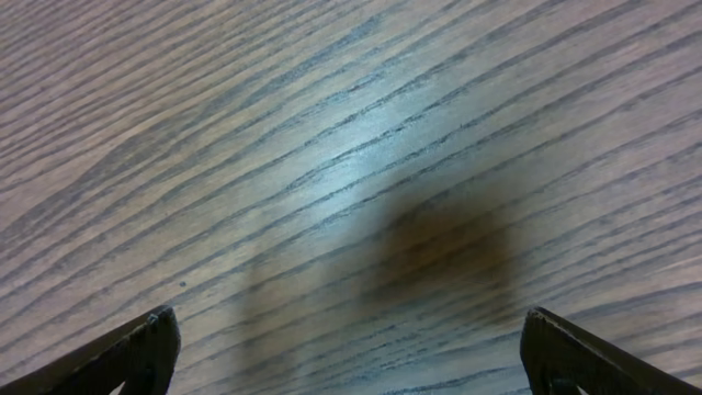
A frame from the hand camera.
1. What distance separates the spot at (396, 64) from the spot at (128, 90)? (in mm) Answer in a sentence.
I get 108 mm.
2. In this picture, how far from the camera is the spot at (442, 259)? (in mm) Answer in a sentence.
That's 126 mm.
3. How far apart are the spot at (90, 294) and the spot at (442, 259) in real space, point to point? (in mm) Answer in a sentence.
They're about 145 mm apart.
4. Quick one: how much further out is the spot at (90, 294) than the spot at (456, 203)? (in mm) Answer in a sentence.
I'd say 23 mm.
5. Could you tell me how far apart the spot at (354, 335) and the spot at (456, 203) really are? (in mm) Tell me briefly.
61 mm
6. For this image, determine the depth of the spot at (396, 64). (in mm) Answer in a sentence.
I'd estimate 127 mm.
